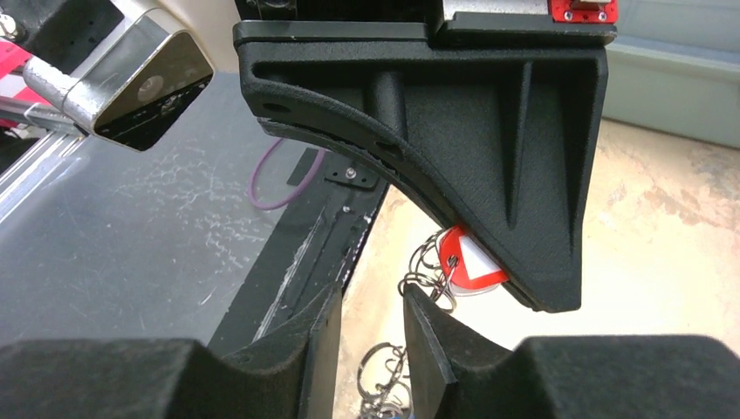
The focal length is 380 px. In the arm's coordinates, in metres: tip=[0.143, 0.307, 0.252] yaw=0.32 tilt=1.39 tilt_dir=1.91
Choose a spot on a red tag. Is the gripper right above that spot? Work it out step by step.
Red tag: pixel (471, 270)
Where the gripper would land: (404, 384)
Gap right in the image ≈ 0.034 m
Gap up in the image ≈ -0.008 m (measured parallel to the ground, though from here the point appears above the landing spot)
Image right, in the arm's axes = (cos(yaw), sin(yaw)) = (cos(0.32), sin(0.32)) = (0.949, 0.315)
Image up, in the arm's axes = (-sin(yaw), cos(yaw)) = (-0.315, 0.949)
Move = gap right × image right + gap up × image up = 0.034 × (0.949, 0.315) + (-0.008) × (-0.315, 0.949) = (0.035, 0.003) m
New position = tip + move = (0.143, 0.307) + (0.035, 0.003) = (0.178, 0.310) m
Length of the move = √(0.035² + 0.003²) = 0.035 m
Lined up (within 0.02 m)? 0.035 ≥ 0.02, so no
